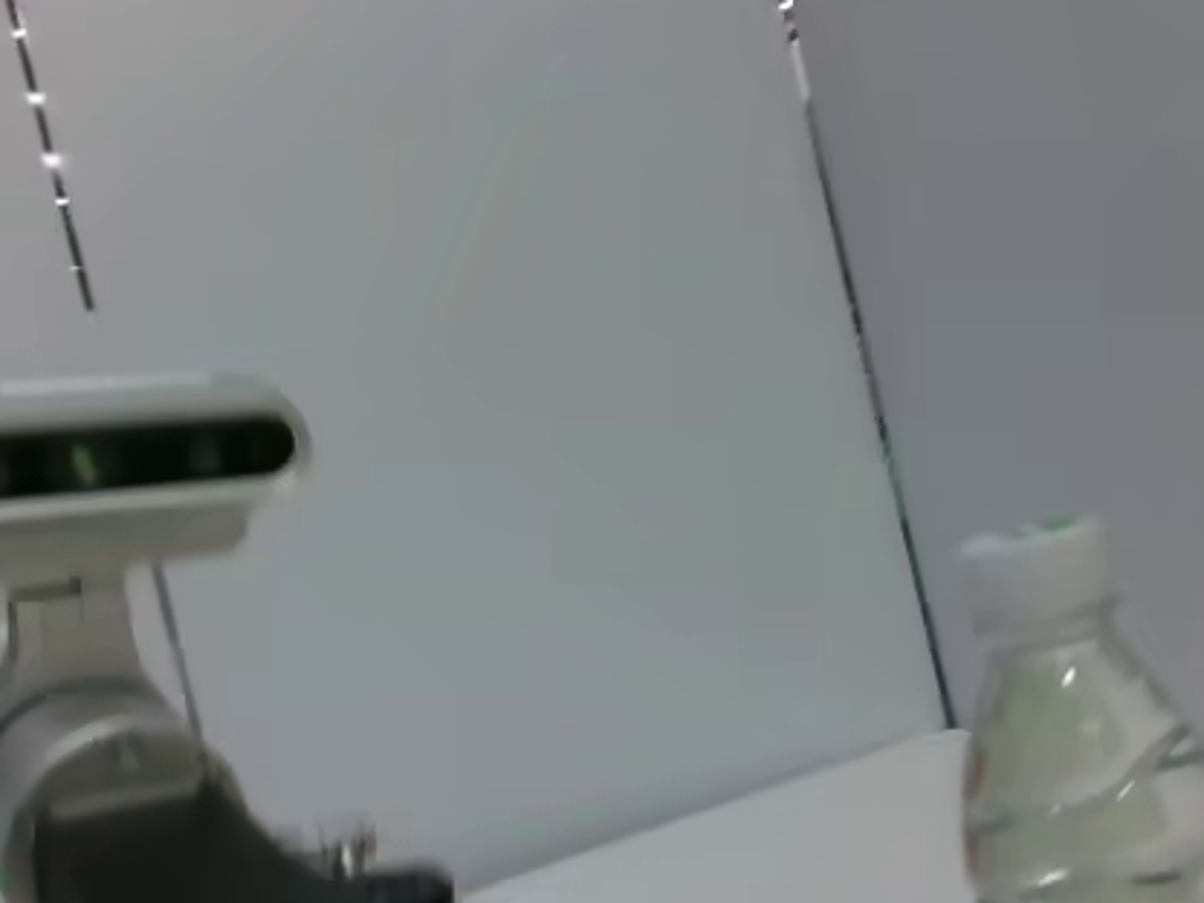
Question: For a two-finger grasp, how wide is the bottle cap located at (x=1040, y=577)? Use a full sentence.
Answer: To fit around the bottle cap located at (x=1040, y=577), the fingers should spread 30 millimeters.

Question: How far is the bottle cap located at (x=1040, y=577) from where the picture was taken? Use a full sentence.
Answer: The bottle cap located at (x=1040, y=577) appears at a camera distance of 380 millimeters.

